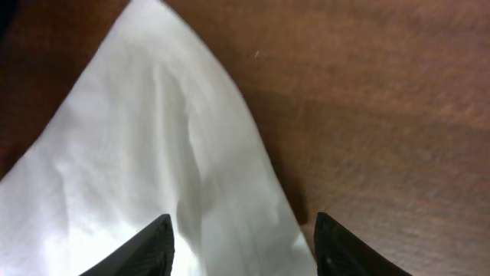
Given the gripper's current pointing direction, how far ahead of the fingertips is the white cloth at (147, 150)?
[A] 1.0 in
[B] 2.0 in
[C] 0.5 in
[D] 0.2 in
A
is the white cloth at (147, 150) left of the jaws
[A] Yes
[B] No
A
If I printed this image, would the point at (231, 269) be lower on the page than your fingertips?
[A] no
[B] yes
B
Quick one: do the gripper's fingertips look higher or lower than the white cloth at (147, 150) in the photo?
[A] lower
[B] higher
A
